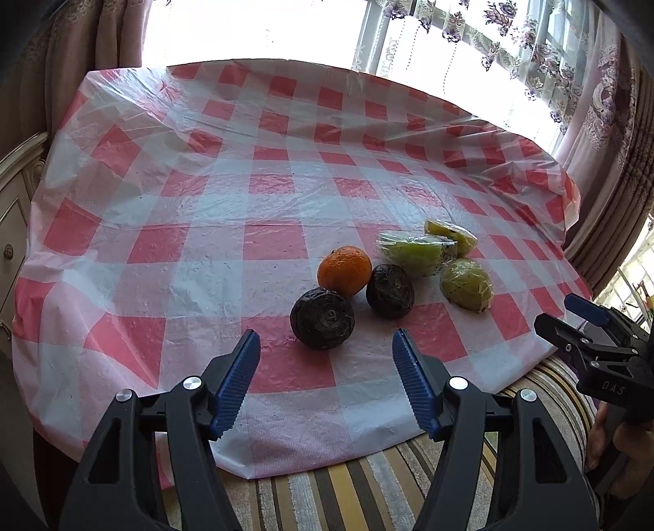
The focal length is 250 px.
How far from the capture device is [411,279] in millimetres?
225

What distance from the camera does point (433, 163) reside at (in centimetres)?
52.7

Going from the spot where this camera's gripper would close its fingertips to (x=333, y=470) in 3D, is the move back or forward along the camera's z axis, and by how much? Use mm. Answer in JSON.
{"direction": "back", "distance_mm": 24}

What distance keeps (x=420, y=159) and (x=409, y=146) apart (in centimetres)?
4.7

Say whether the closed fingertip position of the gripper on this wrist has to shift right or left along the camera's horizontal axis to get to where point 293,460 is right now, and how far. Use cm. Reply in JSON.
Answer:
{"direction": "left", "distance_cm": 1.9}

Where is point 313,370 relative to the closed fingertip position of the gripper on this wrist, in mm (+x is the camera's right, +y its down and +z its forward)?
(-9, 28, 21)

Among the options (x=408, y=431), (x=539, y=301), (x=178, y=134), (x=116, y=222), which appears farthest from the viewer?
(x=178, y=134)

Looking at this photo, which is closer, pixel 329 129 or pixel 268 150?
pixel 268 150

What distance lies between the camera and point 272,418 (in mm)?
123

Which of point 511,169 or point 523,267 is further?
point 511,169

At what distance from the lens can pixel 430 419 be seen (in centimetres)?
6.5

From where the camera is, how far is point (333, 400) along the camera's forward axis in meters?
0.140

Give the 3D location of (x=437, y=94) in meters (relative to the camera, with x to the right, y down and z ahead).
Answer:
(0.333, -0.538, 0.577)

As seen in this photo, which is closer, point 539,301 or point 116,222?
point 116,222

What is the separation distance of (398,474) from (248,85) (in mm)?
621

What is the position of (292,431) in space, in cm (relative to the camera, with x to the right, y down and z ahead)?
(-2.0, 9.0, 12.0)

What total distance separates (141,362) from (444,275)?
26.1 centimetres

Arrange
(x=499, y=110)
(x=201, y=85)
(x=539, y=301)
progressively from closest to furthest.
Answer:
(x=539, y=301) → (x=201, y=85) → (x=499, y=110)

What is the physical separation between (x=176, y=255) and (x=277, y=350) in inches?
4.90

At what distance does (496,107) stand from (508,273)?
2.516 ft

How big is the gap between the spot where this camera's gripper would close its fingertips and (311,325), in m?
0.021

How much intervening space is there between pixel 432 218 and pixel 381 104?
388 mm

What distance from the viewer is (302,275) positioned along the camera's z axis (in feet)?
0.672

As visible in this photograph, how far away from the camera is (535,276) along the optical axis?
28.6 centimetres

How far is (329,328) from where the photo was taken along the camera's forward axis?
0.502ft

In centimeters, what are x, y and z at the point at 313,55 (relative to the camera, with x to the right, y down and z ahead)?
(-4.0, -57.9, 49.2)

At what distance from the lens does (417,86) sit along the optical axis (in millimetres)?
557
